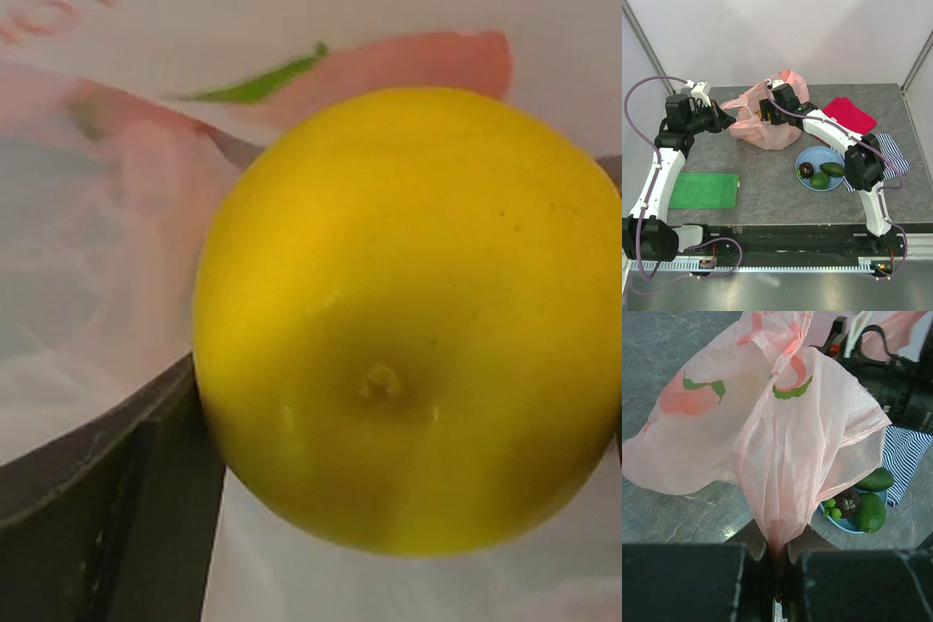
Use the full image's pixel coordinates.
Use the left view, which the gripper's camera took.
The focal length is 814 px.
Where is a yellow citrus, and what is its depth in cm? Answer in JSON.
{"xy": [420, 322], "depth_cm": 11.3}
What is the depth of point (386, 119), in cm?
12.7
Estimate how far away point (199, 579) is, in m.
0.123
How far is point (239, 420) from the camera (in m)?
0.118
